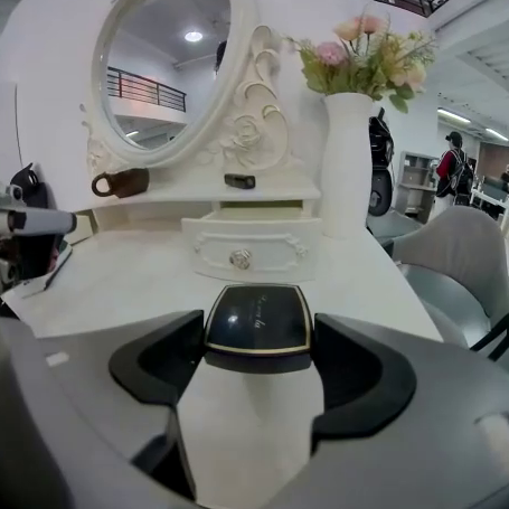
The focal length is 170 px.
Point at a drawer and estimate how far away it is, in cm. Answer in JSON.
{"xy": [239, 245], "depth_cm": 18.4}
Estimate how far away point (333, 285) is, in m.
0.19
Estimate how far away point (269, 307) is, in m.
0.10
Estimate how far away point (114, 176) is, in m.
0.28
